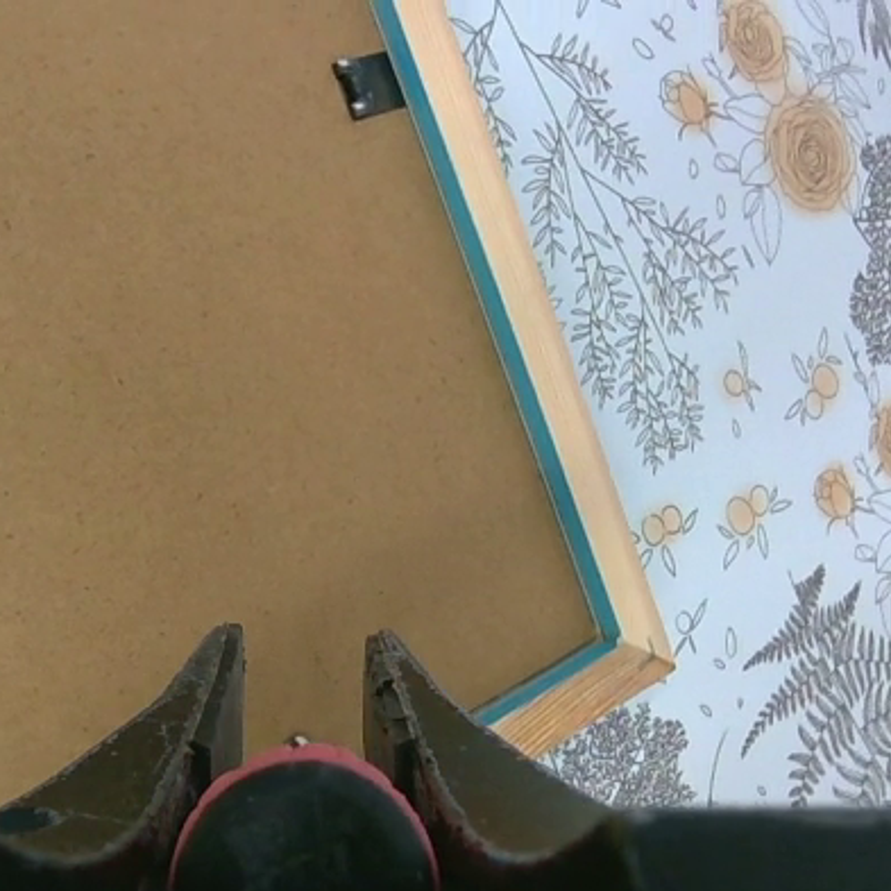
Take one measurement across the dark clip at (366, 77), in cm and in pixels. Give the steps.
Real size ~ 1.5 cm
Edge pixels: (358, 56), (379, 111)
Apparent size = sqrt((379 - 358)**2 + (111 - 56)**2) = 59 px
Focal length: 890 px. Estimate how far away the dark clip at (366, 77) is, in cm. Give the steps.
Distance = focal length * real size / apparent size = 890 * 1.5 / 59 = 22.6 cm
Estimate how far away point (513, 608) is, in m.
0.242
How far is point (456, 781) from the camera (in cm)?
8.5
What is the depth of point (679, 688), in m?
0.277
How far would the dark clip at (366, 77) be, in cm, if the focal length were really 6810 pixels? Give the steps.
Distance = focal length * real size / apparent size = 6810 * 1.5 / 59 = 173.1 cm
